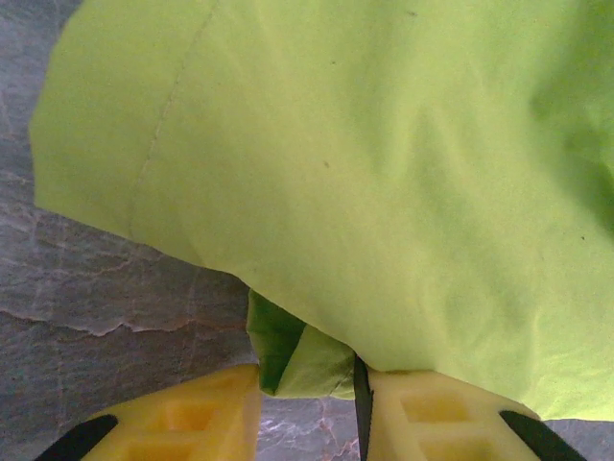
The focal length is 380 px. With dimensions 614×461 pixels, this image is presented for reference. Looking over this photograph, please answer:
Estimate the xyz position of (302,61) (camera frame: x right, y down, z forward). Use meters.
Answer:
(0.000, -0.042, 0.093)

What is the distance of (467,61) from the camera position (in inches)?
4.39

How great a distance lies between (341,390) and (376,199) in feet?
0.173

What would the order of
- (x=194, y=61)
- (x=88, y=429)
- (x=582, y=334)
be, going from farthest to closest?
(x=582, y=334), (x=194, y=61), (x=88, y=429)

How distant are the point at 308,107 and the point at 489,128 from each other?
0.207ft

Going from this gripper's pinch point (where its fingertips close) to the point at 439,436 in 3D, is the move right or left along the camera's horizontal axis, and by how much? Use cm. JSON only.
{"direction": "right", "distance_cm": 2.0}

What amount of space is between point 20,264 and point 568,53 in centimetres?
16.3

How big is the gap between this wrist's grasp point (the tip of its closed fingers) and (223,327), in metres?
0.025

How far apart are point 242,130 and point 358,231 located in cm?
3.8

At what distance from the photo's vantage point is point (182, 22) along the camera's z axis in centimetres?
8.1

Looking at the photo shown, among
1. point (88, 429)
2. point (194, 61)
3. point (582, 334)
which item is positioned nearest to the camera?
point (88, 429)

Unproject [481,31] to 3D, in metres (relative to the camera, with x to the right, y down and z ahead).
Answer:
(0.053, -0.059, 0.111)

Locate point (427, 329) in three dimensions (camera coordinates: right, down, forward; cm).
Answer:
(3.3, 2.6, 10.0)

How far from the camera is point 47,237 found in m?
0.079

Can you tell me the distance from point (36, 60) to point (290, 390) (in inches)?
3.62

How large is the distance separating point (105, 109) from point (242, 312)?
59mm

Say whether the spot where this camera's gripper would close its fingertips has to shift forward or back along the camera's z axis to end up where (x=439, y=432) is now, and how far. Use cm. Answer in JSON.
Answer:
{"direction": "back", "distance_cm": 3.5}

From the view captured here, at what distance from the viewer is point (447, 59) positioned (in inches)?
4.25

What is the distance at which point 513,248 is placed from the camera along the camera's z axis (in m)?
0.127

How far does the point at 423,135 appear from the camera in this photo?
108 millimetres

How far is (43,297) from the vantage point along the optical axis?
0.081m

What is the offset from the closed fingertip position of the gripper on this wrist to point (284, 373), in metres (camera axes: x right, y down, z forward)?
(-0.006, 0.001, 0.001)

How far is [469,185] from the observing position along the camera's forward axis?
0.381 feet

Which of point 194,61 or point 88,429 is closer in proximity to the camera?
point 88,429

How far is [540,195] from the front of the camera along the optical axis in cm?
13.0

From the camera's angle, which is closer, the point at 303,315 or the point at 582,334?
the point at 303,315
